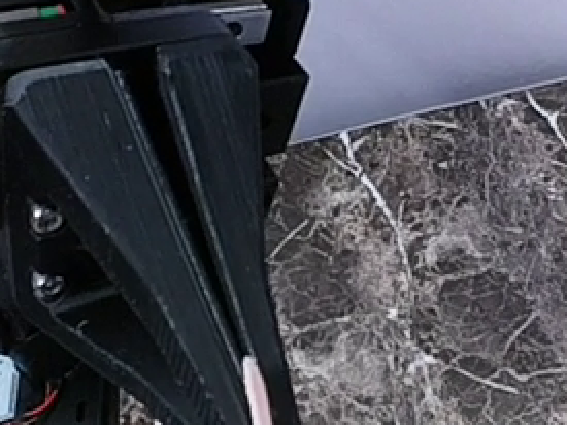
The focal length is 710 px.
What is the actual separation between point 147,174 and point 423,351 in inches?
13.80

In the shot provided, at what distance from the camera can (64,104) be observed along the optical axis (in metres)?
0.114

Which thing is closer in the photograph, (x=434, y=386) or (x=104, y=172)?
(x=104, y=172)

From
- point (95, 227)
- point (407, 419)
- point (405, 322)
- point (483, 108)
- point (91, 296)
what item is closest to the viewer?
point (95, 227)

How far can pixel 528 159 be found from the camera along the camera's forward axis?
519 mm

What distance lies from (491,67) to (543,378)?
30.4 cm

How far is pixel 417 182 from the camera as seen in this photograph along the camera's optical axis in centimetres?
53.1

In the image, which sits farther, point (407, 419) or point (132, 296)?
point (407, 419)

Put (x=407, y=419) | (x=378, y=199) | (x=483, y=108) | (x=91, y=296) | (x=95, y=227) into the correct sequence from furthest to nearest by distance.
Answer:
(x=483, y=108), (x=378, y=199), (x=407, y=419), (x=91, y=296), (x=95, y=227)

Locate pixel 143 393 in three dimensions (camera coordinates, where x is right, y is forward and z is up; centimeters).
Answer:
(-2.7, 13.1, -3.4)

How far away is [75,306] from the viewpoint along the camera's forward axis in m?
0.143

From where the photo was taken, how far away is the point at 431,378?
42.1cm

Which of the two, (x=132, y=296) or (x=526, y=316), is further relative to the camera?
(x=526, y=316)

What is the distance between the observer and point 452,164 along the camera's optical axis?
1.754 feet

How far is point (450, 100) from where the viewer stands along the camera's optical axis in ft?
2.032

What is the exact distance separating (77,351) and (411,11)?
1.558 feet

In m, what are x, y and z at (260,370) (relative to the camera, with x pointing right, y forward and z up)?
(-0.004, 0.111, -0.025)

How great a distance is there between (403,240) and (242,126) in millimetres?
382

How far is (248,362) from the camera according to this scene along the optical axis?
0.110 metres

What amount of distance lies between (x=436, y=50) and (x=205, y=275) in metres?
0.509

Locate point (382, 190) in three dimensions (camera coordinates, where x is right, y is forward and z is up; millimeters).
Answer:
(75, 533, 17)

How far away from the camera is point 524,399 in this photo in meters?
0.396

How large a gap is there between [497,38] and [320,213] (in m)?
0.223
